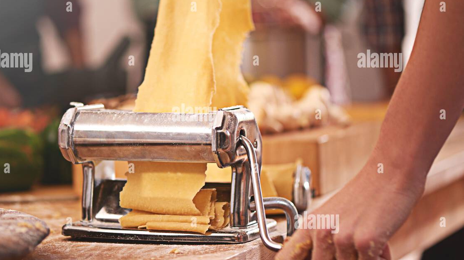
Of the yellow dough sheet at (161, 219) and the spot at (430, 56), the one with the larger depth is the yellow dough sheet at (161, 219).
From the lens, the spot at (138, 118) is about 38.4 in away.
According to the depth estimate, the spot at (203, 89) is 39.8 in from the camera.
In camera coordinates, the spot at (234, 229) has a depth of 38.2 in.
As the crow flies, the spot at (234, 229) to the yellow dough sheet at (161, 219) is 3.0 in.
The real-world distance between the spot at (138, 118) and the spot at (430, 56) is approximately 11.9 in.
